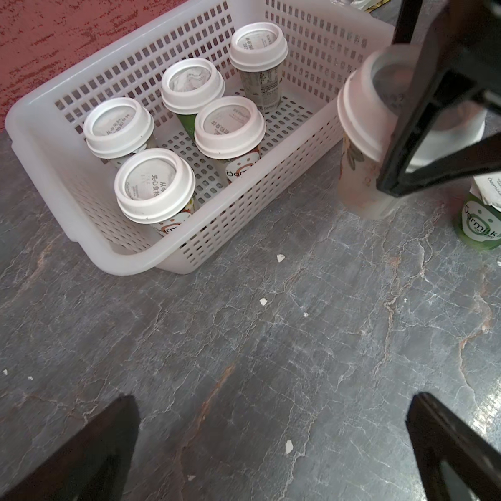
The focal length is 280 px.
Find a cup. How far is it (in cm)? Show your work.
Pixel: (269, 53)
Opposite edges: (231, 61), (281, 70)
Size in the image = sqrt((281 - 231)**2 + (70 - 61)**2) = 51 px
Actual size ~ 6.0 cm
Distance from the camera = focal length * actual size / size in the image = 280 * 6.0 / 51 = 32.9 cm
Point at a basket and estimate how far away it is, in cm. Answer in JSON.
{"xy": [333, 35], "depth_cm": 32.9}
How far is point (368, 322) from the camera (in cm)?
26.3
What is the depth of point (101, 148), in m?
0.284
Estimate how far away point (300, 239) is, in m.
0.309
